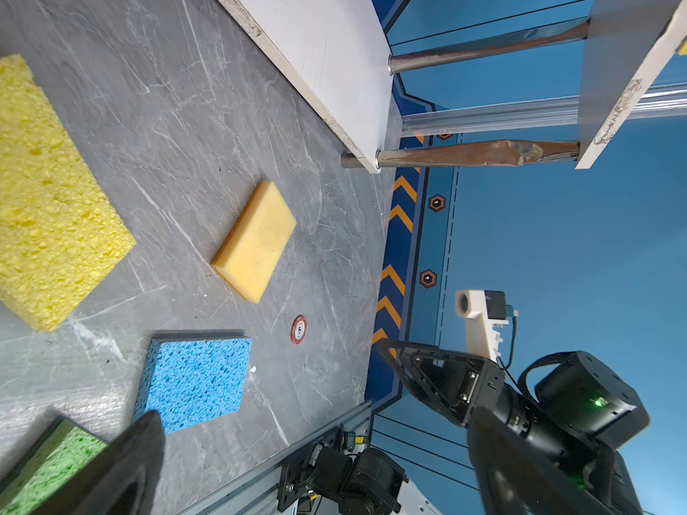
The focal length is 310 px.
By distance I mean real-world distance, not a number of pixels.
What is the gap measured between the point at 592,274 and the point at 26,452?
0.92 meters

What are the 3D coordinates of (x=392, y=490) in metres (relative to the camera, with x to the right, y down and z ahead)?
(0.071, 0.325, 0.487)

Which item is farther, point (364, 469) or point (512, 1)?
point (512, 1)

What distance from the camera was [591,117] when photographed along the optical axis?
37.4cm

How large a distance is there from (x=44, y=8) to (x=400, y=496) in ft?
2.05

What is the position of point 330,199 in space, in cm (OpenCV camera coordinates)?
(-2.5, -9.3, 52.7)

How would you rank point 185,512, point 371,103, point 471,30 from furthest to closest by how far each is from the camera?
point 471,30 > point 371,103 > point 185,512

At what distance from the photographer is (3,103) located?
0.14 m

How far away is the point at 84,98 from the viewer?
7.64 inches

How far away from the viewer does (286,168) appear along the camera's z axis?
406mm

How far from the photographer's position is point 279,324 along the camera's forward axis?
0.43 metres

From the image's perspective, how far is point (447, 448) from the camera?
0.77m

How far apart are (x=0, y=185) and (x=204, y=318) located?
19.3 centimetres

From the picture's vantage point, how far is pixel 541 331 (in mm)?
744

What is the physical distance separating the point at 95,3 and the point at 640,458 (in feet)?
3.27

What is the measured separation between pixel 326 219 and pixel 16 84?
0.41 meters

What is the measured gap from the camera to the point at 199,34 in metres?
0.27

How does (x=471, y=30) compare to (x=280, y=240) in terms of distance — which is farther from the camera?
(x=471, y=30)

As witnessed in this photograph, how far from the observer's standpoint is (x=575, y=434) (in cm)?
33.0

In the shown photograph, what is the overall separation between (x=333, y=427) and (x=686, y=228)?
78.8 centimetres

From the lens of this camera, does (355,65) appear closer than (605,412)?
No

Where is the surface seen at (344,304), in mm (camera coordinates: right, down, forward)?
(-2, 87, 627)

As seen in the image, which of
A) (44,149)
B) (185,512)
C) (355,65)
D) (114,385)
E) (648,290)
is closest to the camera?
(44,149)
